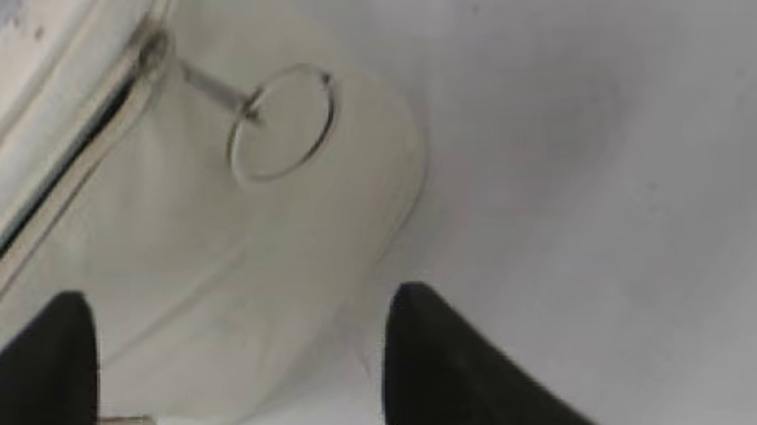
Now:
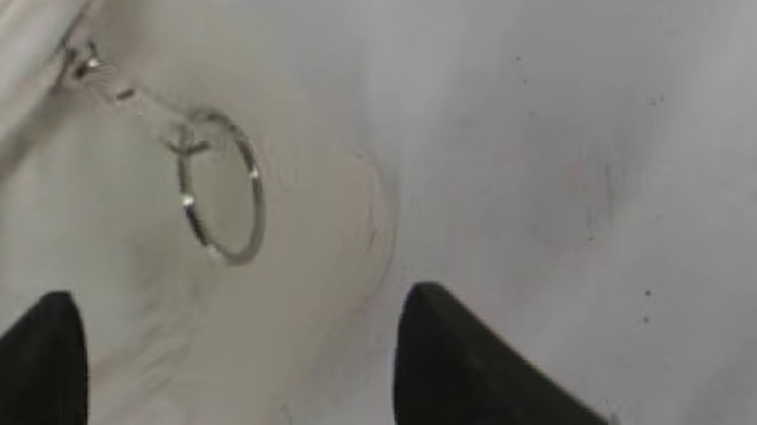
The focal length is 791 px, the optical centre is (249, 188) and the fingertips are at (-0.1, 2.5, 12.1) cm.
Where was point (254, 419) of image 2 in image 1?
[318, 325]
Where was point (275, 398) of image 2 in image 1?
[333, 304]
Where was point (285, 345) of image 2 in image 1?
[342, 263]
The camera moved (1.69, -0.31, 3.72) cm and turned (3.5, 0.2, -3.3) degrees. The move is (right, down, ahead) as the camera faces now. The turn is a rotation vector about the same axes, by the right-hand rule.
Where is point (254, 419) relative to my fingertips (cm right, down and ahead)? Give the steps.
In image 1: (318, 325)
Lens distortion: small
Corrected for the turn = (318, 325) rotated by (-3.5, -0.2, 3.3) degrees = (307, 379)
Parallax in x = 307 - 254 = 53 px
Pixels from centre = 307 - 249 = 58 px
Depth = (focal length × move right - pixels from centre × move ahead) / parallax = (791 × 1.69 - 58 × 3.72) / 53 = (1336.79 - 215.76) / 53 = 1121.03 / 53 = 21.2 cm
Right of the camera = (x - centre x) × depth / focal length = (254 - 249) × 21.2 / 791 = 0.1 cm
Down from the camera = (y - centre y) × depth / focal length = (419 - 188) × 21.2 / 791 = 6.2 cm
From the fingertips = (right, down, depth) - fingertips = (0.1, 6.2, 21.2) - (-0.1, 2.5, 12.1) = (0.2, 3.7, 9.1) cm
Between the fingers? no
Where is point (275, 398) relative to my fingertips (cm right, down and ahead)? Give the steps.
In image 1: (333, 304)
Lens distortion: small
Corrected for the turn = (333, 304) rotated by (-3.5, -0.2, 3.3) degrees = (323, 358)
Parallax in x = 323 - 275 = 48 px
Pixels from centre = 323 - 249 = 74 px
Depth = (focal length × move right - pixels from centre × move ahead) / parallax = (791 × 1.69 - 74 × 3.72) / 48 = (1336.79 - 275.28) / 48 = 1061.51 / 48 = 22.1 cm
Right of the camera = (x - centre x) × depth / focal length = (275 - 249) × 22.1 / 791 = 0.7 cm
Down from the camera = (y - centre y) × depth / focal length = (398 - 188) × 22.1 / 791 = 5.9 cm
From the fingertips = (right, down, depth) - fingertips = (0.7, 5.9, 22.1) - (-0.1, 2.5, 12.1) = (0.8, 3.4, 10.0) cm
Between the fingers? no
